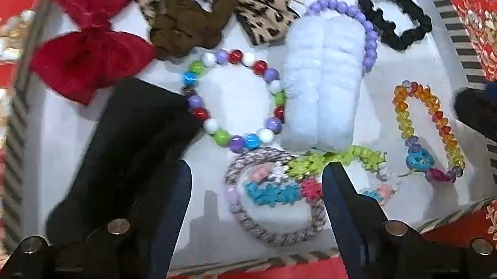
Operator: Measure the fluffy white scrunchie @ (324, 73) for me, longest side.
A: 6 inches
B: 3 inches
C: 11 inches
Robot: B
Operator: Would a ruler show the fluffy white scrunchie @ (324, 73) as wider than 0.9 inches?
A: Yes
B: No
Robot: A
Operator: How much distance separates the camera from the fluffy white scrunchie @ (324, 73)?
A: 7 inches
B: 14 inches
Robot: A
